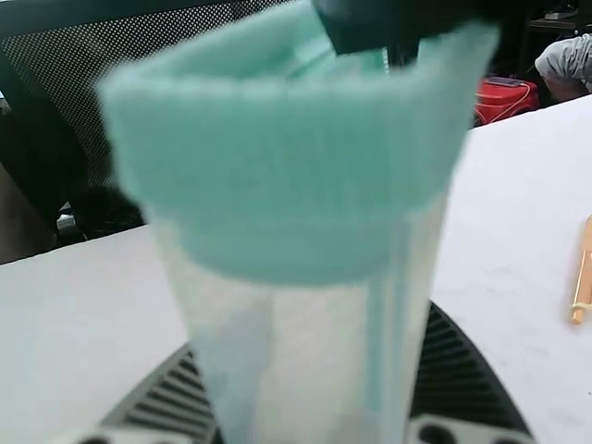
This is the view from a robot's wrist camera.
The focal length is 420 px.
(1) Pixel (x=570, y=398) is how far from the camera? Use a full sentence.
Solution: Pixel (x=570, y=398) lies at roughly 8.4 in from the camera.
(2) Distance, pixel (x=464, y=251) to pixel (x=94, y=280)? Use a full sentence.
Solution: The actual distance between pixel (x=464, y=251) and pixel (x=94, y=280) is close to 13.3 in.
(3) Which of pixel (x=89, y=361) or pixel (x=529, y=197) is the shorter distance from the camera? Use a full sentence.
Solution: For pixel (x=89, y=361) versus pixel (x=529, y=197), closer to the camera is pixel (x=89, y=361).
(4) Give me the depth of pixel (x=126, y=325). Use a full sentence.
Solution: The camera depth at pixel (x=126, y=325) is 13.4 in.
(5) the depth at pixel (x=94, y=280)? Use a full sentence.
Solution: From the viewpoint of this photo, pixel (x=94, y=280) is 15.9 in away.
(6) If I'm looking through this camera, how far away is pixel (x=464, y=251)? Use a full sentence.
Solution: Pixel (x=464, y=251) is at a depth of 12.8 in.
